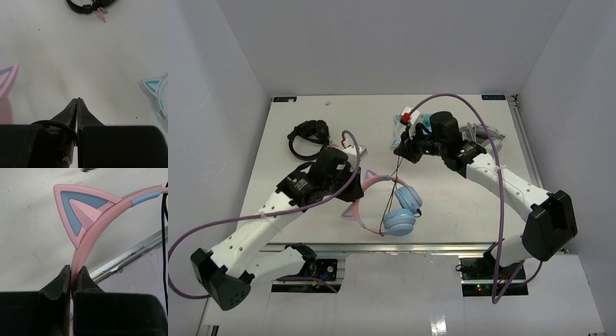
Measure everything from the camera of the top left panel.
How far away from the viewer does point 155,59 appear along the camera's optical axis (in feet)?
1.251

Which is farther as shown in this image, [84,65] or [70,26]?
[70,26]

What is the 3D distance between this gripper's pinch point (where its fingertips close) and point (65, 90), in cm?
23.5

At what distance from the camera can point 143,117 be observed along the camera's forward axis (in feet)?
1.118

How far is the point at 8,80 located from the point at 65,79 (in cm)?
22.3

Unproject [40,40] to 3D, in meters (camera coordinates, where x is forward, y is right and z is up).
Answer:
(0.436, -0.140, 0.139)

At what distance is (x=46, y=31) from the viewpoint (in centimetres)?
44.3

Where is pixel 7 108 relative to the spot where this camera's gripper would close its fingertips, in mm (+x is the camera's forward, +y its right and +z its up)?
(15, -86, -11)

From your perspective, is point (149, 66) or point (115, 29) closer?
point (149, 66)

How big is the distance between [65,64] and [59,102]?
0.361 feet

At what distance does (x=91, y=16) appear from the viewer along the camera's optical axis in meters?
0.444

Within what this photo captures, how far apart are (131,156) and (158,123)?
0.359 m

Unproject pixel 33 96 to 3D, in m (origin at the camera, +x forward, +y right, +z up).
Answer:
(0.384, -0.142, -0.034)

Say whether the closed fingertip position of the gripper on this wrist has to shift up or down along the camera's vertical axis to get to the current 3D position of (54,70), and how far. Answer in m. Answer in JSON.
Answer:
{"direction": "up", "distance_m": 0.059}

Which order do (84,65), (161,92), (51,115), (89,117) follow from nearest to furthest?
(89,117) < (161,92) < (51,115) < (84,65)

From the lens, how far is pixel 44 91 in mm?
385

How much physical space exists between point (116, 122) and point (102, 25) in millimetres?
292

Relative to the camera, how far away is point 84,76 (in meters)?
0.387

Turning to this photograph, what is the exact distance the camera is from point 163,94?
1.153 feet

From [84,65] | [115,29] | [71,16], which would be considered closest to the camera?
[84,65]

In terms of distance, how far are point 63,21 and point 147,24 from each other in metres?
0.265

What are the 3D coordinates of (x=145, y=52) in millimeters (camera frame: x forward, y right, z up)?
(391, 174, 90)

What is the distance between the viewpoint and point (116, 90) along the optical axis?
36.7 centimetres

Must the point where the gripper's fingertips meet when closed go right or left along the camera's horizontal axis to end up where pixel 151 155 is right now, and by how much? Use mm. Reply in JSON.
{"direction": "right", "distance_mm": 22}

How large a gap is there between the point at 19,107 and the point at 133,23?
41.7cm

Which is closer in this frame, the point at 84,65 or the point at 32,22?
the point at 84,65

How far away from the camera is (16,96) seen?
0.388m
